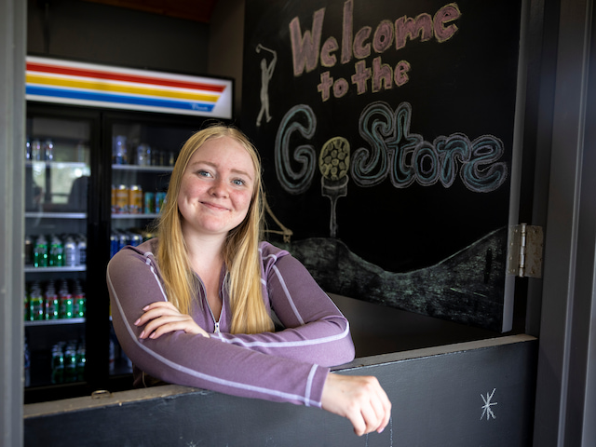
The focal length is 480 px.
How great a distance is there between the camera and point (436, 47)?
142 centimetres

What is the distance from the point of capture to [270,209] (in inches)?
88.4

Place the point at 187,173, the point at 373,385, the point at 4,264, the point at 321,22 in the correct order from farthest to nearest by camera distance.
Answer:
the point at 321,22 → the point at 187,173 → the point at 373,385 → the point at 4,264

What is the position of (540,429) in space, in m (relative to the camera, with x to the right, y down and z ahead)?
(0.61, 0.52, 1.20)

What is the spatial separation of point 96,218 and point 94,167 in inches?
13.6

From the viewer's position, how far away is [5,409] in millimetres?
621

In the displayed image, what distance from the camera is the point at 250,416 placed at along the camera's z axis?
0.87 m

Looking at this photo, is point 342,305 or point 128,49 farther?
point 128,49

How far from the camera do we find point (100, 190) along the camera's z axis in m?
3.23

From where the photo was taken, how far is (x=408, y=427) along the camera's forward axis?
1042 mm

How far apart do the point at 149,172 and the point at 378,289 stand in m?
2.70

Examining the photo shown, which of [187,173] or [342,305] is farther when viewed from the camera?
[342,305]

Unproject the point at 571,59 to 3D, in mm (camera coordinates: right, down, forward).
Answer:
(651, -391, 1139)

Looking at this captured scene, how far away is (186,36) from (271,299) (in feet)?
11.4

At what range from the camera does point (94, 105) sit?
10.4ft

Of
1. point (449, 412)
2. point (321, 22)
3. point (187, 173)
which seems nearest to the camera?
point (449, 412)

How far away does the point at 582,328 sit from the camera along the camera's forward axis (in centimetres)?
112

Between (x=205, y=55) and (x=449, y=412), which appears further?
(x=205, y=55)

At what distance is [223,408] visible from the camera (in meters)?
0.85

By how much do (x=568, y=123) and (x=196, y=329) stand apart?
98cm

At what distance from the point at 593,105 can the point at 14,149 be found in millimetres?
1176

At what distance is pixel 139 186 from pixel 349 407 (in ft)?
10.4

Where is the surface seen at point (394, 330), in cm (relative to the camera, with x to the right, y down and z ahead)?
(35, 39, 176)
